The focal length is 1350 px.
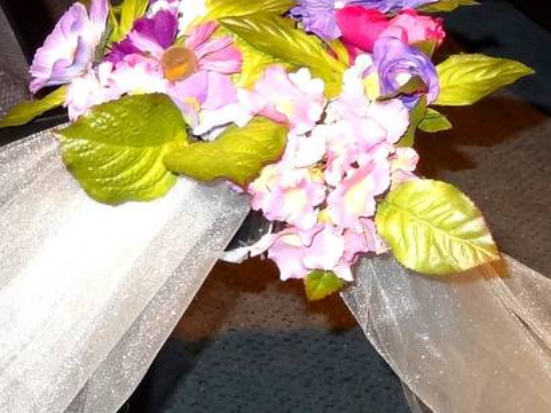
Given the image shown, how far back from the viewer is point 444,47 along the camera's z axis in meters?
2.06

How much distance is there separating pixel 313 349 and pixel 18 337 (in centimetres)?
90

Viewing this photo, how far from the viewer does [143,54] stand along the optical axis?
2.55 feet

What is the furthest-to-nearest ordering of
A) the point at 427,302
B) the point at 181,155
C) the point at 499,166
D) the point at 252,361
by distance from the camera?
1. the point at 499,166
2. the point at 252,361
3. the point at 427,302
4. the point at 181,155

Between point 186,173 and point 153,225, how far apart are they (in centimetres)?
6

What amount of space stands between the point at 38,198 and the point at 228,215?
12 cm

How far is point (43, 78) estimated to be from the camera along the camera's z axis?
31.7 inches

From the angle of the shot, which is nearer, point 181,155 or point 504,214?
point 181,155

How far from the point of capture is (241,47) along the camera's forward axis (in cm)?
79

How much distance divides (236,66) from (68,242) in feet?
0.50

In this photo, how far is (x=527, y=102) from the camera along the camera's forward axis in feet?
7.04

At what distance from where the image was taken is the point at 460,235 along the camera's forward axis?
76 cm

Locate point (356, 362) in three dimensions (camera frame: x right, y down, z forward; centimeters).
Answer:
(10, 20, 169)

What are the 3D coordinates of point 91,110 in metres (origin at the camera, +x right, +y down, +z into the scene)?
(-0.10, -0.05, 0.76)

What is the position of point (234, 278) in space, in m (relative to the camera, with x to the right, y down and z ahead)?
(-0.05, 0.09, 1.76)

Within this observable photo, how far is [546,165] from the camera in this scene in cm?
203

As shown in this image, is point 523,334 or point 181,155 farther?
point 523,334

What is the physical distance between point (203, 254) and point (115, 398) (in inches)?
4.3

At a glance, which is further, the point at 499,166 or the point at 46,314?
the point at 499,166

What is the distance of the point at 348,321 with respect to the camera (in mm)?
1740

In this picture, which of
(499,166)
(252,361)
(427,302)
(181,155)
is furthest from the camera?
(499,166)

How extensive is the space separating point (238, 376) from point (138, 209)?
0.86 m

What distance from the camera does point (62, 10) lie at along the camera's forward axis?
219cm
